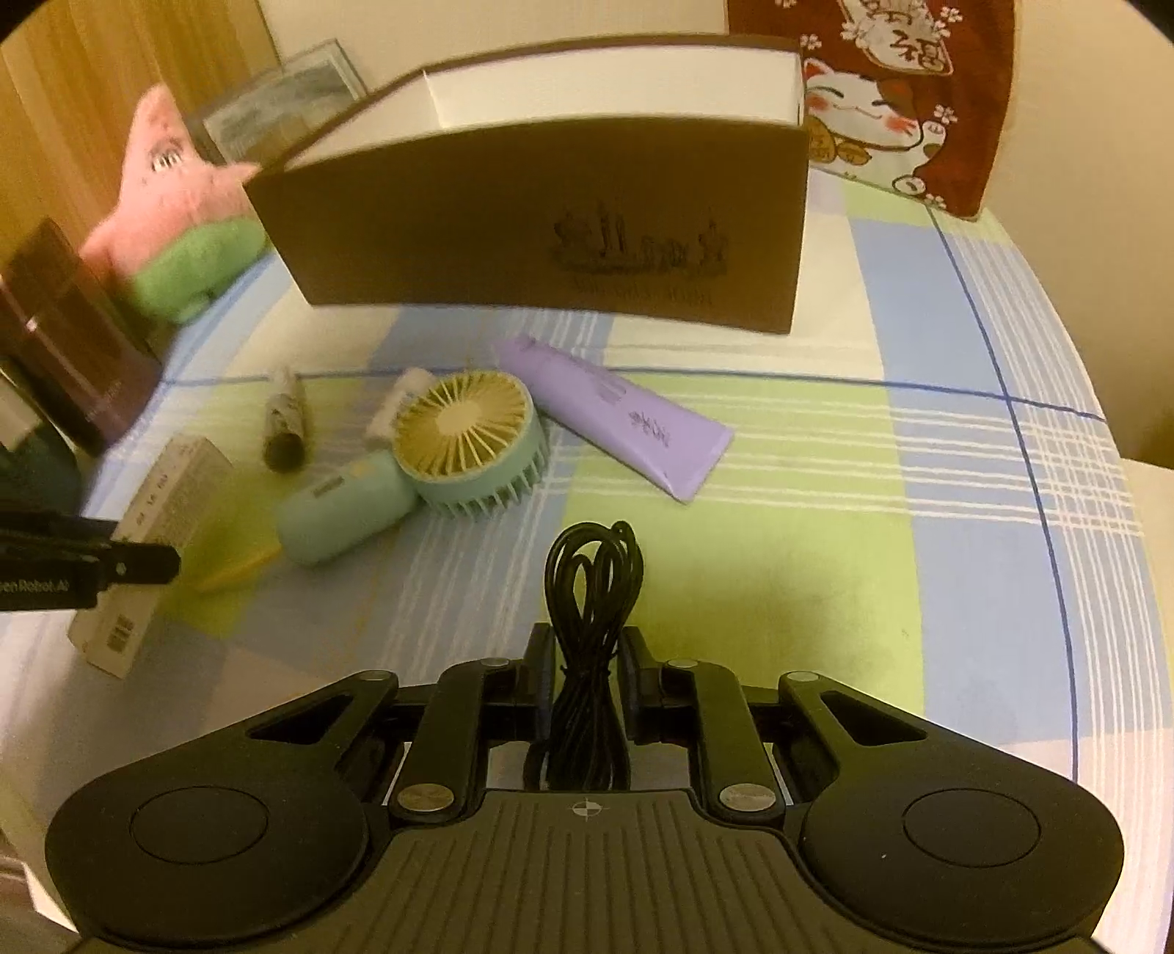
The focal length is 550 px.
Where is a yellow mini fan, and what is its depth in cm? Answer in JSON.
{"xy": [470, 442], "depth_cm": 21.9}
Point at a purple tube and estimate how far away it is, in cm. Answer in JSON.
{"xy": [666, 442], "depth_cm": 23.2}
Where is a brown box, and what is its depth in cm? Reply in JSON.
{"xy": [670, 210], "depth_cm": 22.4}
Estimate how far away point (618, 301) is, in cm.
28.5
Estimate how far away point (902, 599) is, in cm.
18.5
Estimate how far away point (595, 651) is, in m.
0.129
